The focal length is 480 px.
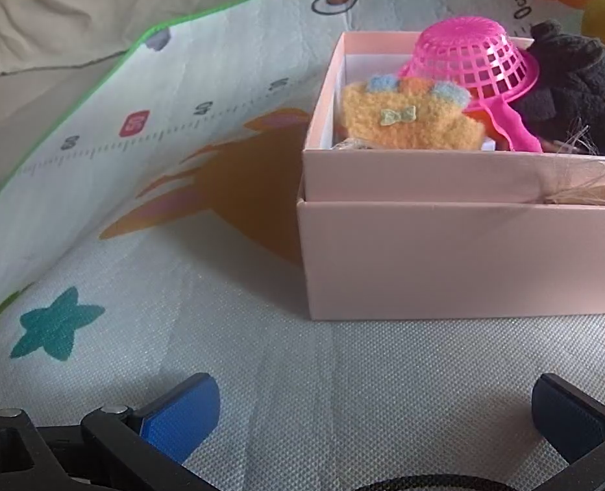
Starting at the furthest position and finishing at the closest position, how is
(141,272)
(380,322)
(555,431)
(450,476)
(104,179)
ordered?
1. (104,179)
2. (141,272)
3. (380,322)
4. (450,476)
5. (555,431)

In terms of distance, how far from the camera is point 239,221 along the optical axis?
24.0 centimetres

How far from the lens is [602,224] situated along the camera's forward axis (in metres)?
0.14

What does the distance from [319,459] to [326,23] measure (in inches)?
22.63

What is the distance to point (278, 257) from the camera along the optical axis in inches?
8.56

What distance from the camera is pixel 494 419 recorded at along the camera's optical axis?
0.14 m

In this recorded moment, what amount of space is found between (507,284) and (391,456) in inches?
2.76

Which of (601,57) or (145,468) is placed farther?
(601,57)

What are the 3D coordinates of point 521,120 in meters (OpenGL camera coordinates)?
(0.101, 0.060, -0.207)

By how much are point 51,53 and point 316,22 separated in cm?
89.4

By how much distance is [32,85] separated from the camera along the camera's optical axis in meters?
0.95

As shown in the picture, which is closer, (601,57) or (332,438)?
(332,438)

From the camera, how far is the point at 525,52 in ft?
0.73

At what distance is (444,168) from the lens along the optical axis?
139 mm

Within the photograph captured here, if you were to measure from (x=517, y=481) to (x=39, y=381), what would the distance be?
0.17 metres

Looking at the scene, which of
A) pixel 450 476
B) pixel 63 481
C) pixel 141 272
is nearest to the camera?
pixel 63 481

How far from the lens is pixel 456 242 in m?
0.15

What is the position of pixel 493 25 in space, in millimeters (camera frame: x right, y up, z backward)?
(96, 117, -222)

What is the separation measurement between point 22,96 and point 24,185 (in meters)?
0.47

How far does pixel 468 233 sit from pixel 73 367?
0.15 metres

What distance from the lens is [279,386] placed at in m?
0.17

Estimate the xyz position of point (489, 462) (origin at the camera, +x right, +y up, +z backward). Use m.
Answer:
(0.056, -0.067, -0.131)

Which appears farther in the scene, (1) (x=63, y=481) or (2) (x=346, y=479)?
(2) (x=346, y=479)
